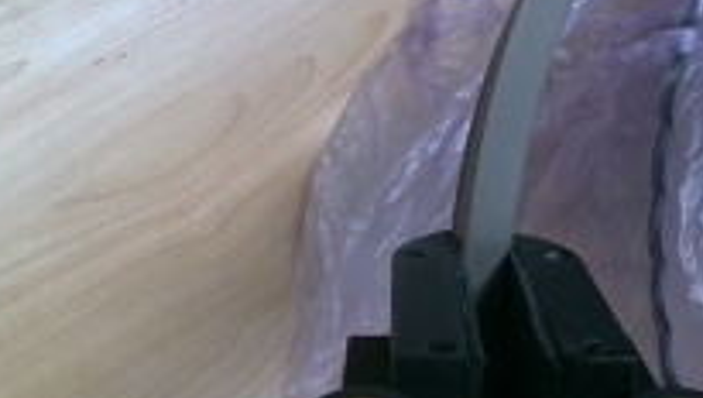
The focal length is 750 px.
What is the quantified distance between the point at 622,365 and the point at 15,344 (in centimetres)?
30.7

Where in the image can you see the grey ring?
(495, 190)

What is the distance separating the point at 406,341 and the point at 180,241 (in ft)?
0.941

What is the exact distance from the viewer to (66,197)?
0.338 metres

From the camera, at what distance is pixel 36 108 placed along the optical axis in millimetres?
336

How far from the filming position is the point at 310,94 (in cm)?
38.5

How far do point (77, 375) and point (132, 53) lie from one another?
0.147 meters

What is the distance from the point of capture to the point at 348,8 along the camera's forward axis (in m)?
0.397

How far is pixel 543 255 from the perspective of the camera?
103mm

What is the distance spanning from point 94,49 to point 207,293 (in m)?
0.120

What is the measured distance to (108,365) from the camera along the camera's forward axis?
1.109 feet

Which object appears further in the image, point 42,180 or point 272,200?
point 272,200

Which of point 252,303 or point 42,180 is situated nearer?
point 42,180

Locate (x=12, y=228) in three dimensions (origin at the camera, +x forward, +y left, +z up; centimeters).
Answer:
(32.8, 14.3, -1.3)

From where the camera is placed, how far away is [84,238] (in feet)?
1.112

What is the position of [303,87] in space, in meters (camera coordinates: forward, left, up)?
(0.384, 0.023, 0.055)

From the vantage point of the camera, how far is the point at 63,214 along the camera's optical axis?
336mm
